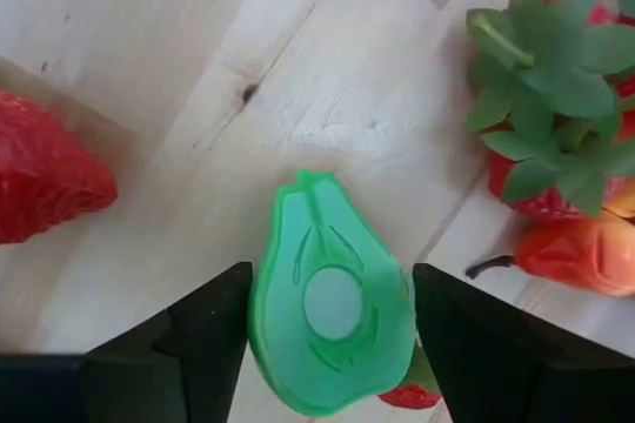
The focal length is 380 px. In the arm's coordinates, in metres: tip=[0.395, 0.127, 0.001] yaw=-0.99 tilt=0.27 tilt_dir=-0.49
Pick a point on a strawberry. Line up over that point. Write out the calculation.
Strawberry: pixel (15, 180)
Spot straight below the gripper: (334, 278)
Error right in the image ≈ -0.069 m
Error up in the image ≈ 0.033 m
Image right, in the arm's axes = (cos(yaw), sin(yaw)) = (cos(-0.99), sin(-0.99)) = (0.549, -0.836)
Image up, in the arm's axes = (-sin(yaw), cos(yaw)) = (0.836, 0.549)
Move = error right × image right + error up × image up = -0.069 × (0.549, -0.836) + 0.033 × (0.836, 0.549) = (-0.010, 0.076) m
New position = tip + move = (0.395, 0.127) + (-0.010, 0.076) = (0.385, 0.203) m
Length of the move = √((-0.010)² + 0.076²) = 0.077 m
Lined up already (within 0.02 m)? 0.077 ≥ 0.02, so no
